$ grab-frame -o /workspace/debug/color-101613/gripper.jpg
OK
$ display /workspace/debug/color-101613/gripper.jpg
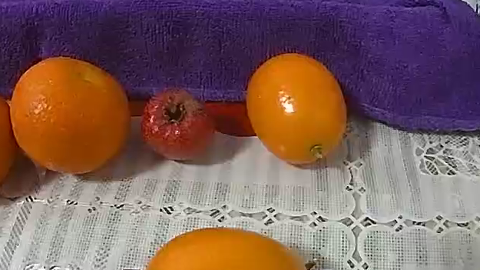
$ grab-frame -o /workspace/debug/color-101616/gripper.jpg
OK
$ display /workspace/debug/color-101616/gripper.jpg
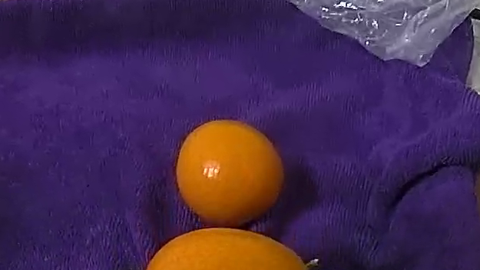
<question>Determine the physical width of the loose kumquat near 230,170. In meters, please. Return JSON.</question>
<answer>{"result_m": 0.033}</answer>
